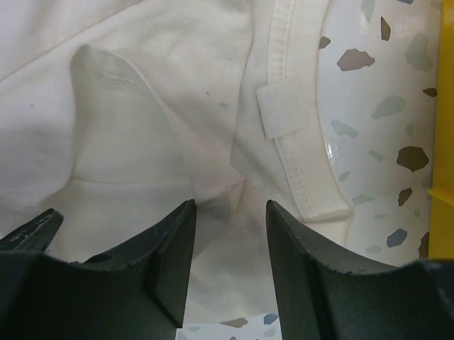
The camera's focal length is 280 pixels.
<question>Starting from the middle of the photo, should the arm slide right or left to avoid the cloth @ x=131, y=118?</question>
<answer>Right</answer>
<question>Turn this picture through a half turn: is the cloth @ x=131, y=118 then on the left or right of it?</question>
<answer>Right</answer>
